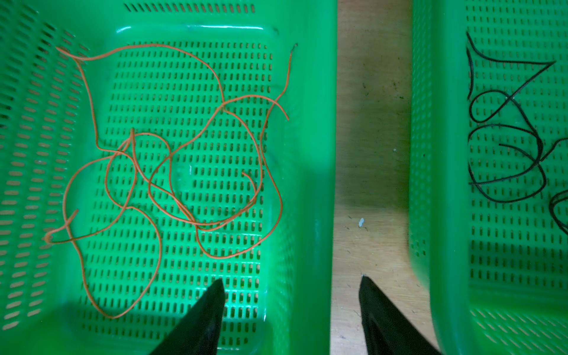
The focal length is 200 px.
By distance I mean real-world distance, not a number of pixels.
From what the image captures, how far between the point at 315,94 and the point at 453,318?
0.370 ft

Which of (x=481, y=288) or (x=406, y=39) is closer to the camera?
(x=481, y=288)

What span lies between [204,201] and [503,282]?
272 millimetres

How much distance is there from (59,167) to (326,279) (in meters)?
0.264

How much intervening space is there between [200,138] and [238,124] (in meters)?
0.039

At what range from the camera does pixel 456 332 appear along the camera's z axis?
0.086m

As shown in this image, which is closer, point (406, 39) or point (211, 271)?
point (211, 271)

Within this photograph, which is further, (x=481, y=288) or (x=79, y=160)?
(x=79, y=160)

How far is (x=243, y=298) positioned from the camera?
0.589 ft

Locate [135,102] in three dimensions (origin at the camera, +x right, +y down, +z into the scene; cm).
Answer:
(-15.7, -7.0, 20.3)

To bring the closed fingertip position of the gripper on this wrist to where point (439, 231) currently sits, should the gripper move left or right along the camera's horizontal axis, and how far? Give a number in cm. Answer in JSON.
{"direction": "right", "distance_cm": 7.2}

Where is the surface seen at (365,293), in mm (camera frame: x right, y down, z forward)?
(35, 49, 88)

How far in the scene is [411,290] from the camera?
17.8 cm

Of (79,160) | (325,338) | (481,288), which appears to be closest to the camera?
(325,338)

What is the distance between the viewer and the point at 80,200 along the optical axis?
19.2 centimetres

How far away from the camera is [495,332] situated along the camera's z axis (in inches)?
5.28

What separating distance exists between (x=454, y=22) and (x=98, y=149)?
0.295m

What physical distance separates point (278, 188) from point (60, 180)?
21.1cm

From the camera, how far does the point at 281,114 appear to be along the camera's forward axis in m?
0.198

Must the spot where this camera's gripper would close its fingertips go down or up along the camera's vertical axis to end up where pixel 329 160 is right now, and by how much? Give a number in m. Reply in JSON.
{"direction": "up", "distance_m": 0.057}

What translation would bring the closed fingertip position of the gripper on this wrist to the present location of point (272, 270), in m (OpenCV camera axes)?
(-0.014, 0.028, 0.082)

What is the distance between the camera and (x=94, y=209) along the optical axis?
7.51 inches

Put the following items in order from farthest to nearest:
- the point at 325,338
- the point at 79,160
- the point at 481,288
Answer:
the point at 79,160 → the point at 481,288 → the point at 325,338

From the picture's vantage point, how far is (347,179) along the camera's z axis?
0.193 metres

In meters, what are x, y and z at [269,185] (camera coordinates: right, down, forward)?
(-0.018, 0.009, 0.191)

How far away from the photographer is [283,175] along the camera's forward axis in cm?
18.4

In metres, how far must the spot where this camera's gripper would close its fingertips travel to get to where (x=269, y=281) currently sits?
0.093
